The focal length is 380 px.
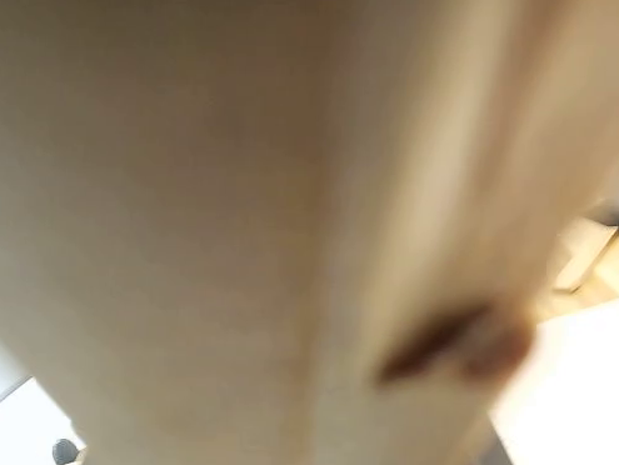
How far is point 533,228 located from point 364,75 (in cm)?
4.7

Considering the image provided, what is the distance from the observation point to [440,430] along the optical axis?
5.9cm

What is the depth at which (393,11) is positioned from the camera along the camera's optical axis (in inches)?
2.72

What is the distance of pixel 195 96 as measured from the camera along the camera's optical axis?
0.226ft

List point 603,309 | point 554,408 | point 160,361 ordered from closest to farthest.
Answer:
point 160,361 < point 554,408 < point 603,309

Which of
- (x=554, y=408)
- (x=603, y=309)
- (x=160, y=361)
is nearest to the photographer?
(x=160, y=361)

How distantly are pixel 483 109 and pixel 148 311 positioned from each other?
0.07 meters

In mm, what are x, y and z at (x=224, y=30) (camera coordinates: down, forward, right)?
(-35, 71, -15)

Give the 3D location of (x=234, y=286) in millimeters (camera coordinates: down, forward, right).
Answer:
(9, 61, -12)

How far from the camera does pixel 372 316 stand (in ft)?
0.21

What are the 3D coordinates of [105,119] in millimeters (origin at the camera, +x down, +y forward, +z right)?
(-20, 71, -37)

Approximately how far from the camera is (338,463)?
5.7 centimetres

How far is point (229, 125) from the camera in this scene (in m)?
0.07

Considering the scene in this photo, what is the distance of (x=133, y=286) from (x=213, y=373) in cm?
2.0

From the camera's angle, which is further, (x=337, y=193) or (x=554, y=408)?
(x=554, y=408)

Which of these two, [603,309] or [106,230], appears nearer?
[106,230]

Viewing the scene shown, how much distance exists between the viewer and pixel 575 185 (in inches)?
3.43

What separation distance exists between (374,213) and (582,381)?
373 mm

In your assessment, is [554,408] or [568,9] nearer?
[568,9]

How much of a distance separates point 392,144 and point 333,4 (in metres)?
0.03

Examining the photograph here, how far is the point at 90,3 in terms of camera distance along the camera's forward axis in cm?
7.5

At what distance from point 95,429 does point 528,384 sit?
0.40m

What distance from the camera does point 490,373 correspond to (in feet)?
0.21
